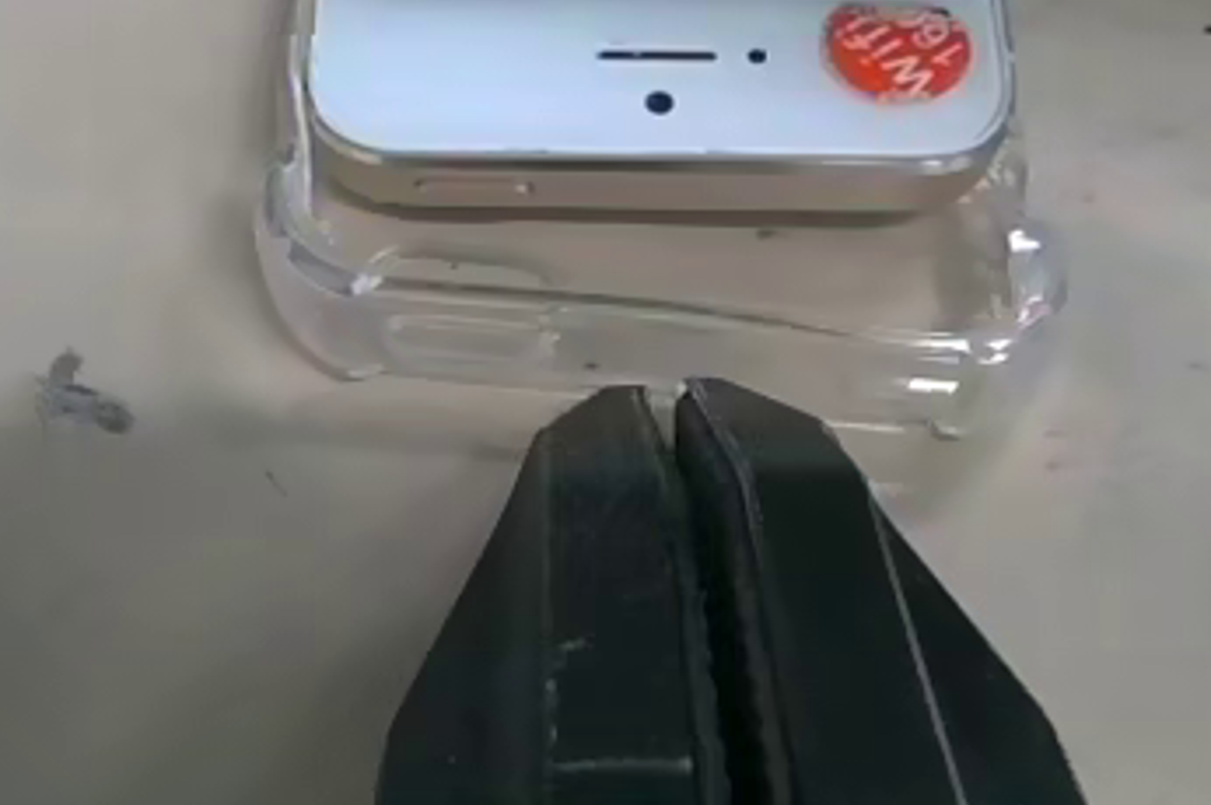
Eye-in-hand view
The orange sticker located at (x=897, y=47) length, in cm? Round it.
1 cm, roughly.
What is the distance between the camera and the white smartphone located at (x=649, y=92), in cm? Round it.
It's about 11 cm away.
